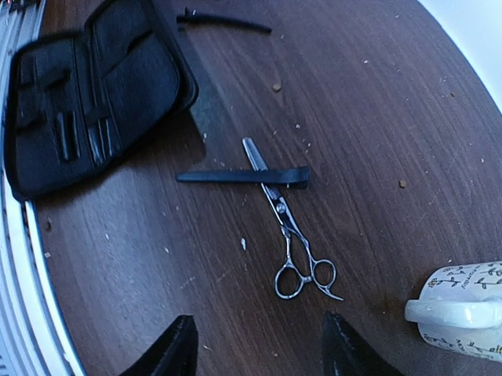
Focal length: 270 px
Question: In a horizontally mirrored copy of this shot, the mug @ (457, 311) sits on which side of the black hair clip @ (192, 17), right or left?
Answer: left

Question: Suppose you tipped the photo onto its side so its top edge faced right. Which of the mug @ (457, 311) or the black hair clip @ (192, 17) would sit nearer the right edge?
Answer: the black hair clip

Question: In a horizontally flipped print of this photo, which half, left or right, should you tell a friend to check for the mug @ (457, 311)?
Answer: left

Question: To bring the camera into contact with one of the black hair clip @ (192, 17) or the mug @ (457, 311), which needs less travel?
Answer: the mug

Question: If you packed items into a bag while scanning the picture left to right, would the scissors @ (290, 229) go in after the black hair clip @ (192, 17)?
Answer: yes

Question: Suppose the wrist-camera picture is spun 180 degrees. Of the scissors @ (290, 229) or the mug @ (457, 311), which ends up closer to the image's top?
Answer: the mug

